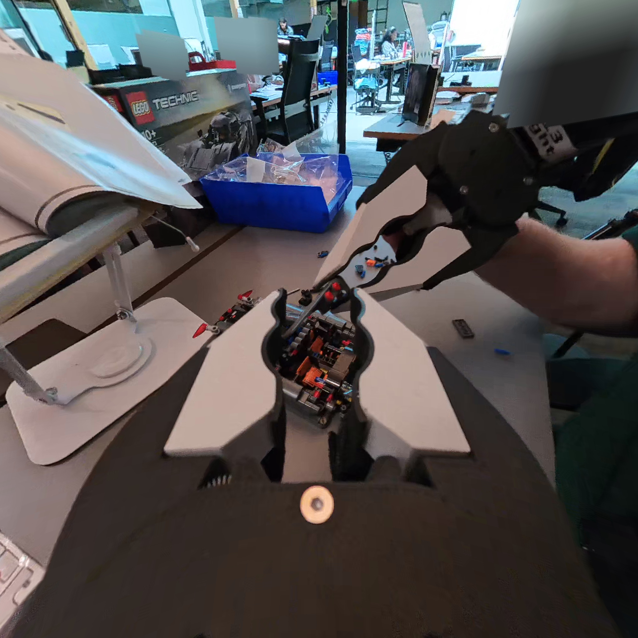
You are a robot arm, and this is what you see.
(1) What is the depth value of point 295,206?
Solution: 0.550 meters
(2) What's the camera's distance to point 22,11?
Solution: 3.971 meters
(3) Tell me how far it is between point 71,82 and point 614,573.
Solution: 0.736 meters
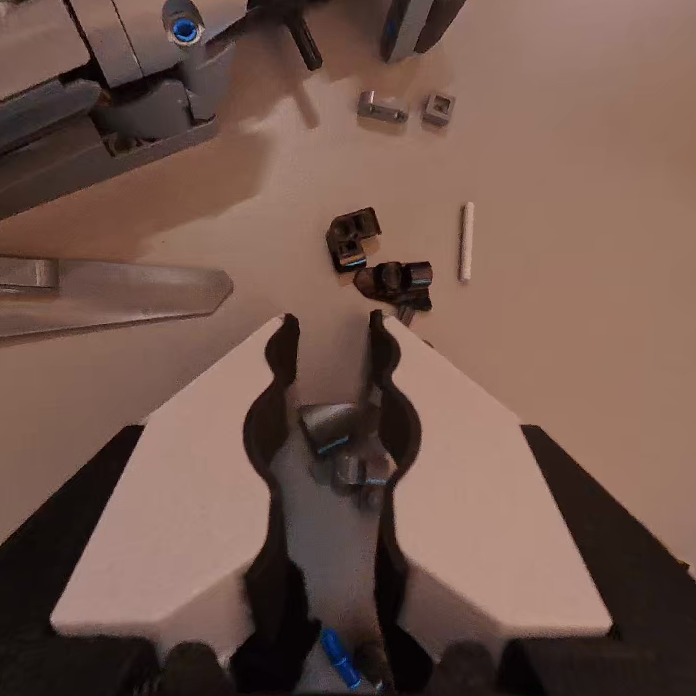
(4) What is the depth value of point 404,499?
Solution: 0.079 meters
(5) What's the camera's distance to point 551,591?
Solution: 0.066 meters
(6) Tell me how far it is between point 345,132 and point 404,499.
Solution: 0.123 meters
